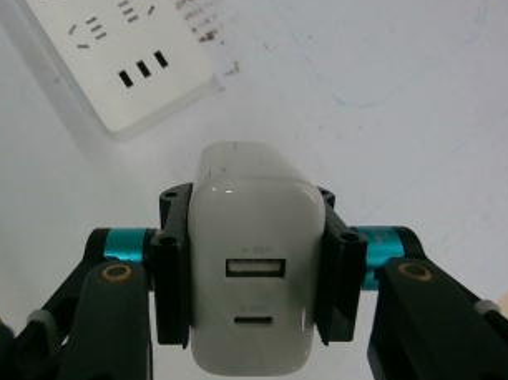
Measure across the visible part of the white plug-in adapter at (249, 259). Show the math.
Real span ≈ 2.8 cm
Edge pixels: (191, 259), (317, 259)
Span in pixels = 317 − 191 = 126 px
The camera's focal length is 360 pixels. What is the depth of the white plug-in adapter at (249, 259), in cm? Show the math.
Distance from the camera = focal length × real span ÷ span in pixels = 360 × 2.8 ÷ 126 = 8.0 cm
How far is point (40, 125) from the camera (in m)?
0.264
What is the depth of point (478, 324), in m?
0.056
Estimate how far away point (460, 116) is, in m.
0.307
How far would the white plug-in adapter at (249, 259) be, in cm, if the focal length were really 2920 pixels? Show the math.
Distance from the camera = focal length × real span ÷ span in pixels = 2920 × 2.8 ÷ 126 = 64.9 cm
